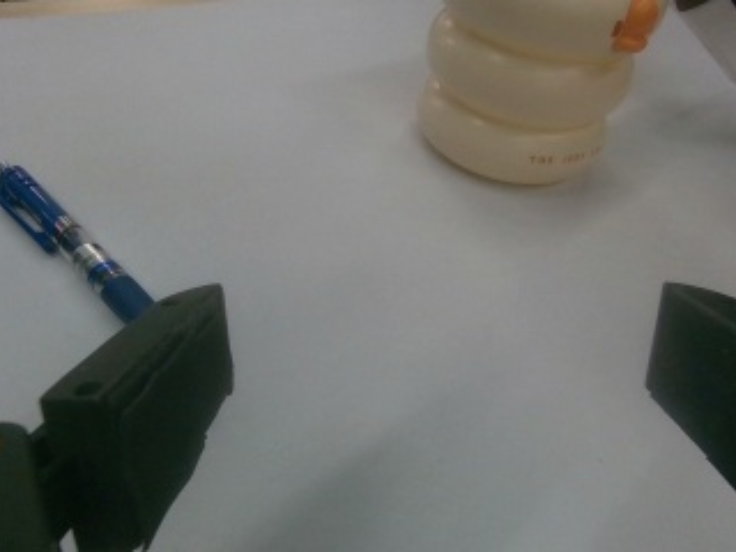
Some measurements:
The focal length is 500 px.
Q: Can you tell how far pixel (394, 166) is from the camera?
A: About 256 millimeters from the camera.
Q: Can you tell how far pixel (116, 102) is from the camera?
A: About 275 millimeters from the camera.
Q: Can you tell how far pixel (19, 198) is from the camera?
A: About 201 millimeters from the camera.
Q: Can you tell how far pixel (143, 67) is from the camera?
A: About 305 millimeters from the camera.
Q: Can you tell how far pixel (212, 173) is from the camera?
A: About 238 millimeters from the camera.
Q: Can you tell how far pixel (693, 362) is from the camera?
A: About 81 millimeters from the camera.
